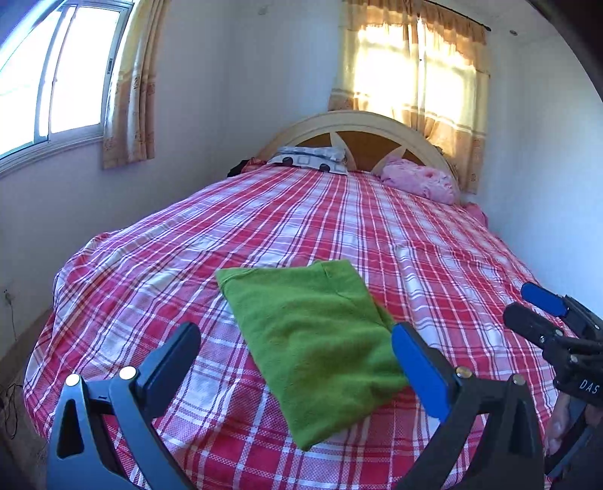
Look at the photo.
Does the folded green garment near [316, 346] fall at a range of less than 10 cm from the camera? No
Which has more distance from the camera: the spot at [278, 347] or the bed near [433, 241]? bed near [433, 241]
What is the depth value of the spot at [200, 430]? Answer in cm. 18.1
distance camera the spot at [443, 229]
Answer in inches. 32.2
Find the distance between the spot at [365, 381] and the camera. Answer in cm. 21.1
